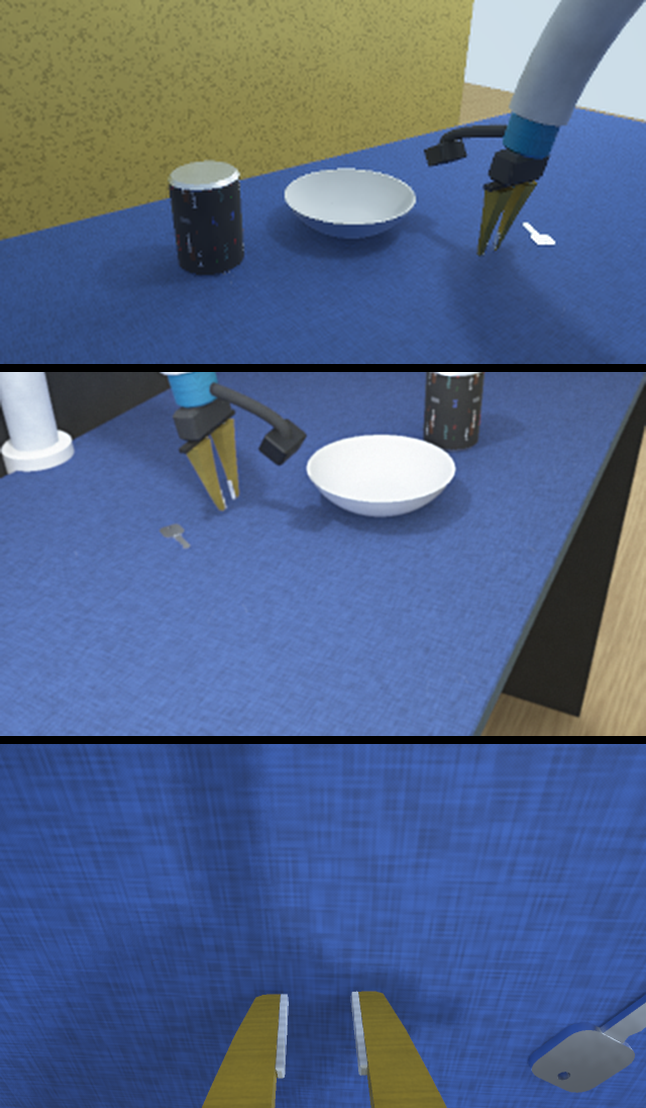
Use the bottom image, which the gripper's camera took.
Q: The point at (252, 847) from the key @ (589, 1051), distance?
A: 115 mm.
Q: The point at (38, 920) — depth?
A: 108 mm.
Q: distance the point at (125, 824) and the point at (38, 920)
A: 43 mm.
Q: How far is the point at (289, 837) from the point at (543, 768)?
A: 55 mm.
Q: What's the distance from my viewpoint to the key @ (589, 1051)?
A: 117 mm.
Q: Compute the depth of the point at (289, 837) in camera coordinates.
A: 91 mm.
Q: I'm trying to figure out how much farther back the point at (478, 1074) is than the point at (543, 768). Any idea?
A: 50 mm.
